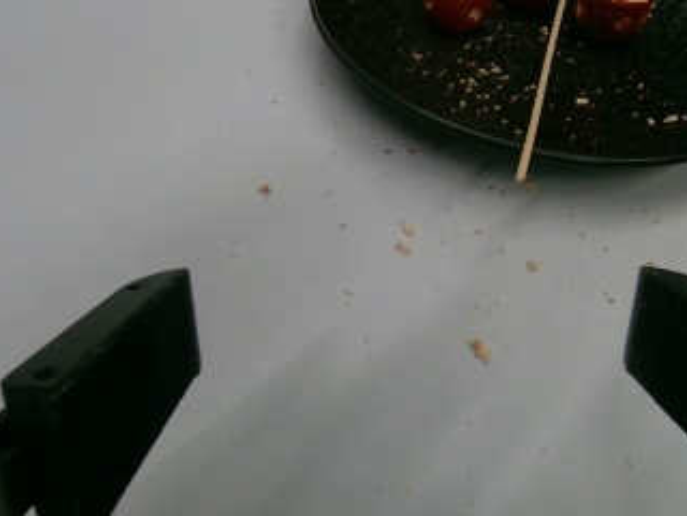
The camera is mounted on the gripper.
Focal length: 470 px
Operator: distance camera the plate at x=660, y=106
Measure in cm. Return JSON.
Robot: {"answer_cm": 18.0}
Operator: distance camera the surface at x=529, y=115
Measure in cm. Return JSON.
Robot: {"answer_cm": 17.6}
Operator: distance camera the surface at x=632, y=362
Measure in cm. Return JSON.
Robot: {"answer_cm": 8.9}
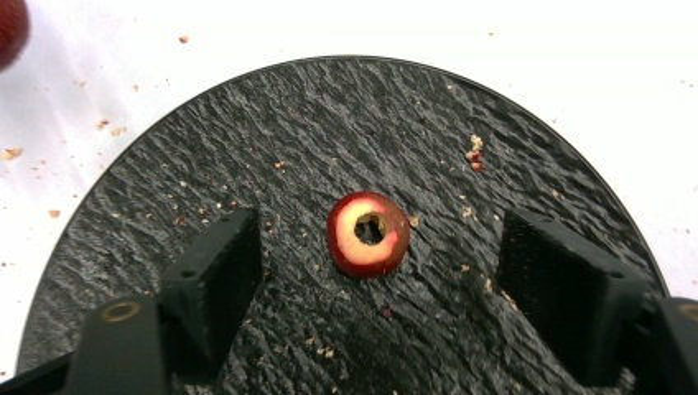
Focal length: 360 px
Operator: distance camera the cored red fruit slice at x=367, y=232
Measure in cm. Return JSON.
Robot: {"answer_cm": 12.0}
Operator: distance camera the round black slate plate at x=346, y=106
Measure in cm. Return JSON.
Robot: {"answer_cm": 13.8}
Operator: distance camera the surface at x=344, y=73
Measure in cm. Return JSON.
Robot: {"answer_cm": 13.8}
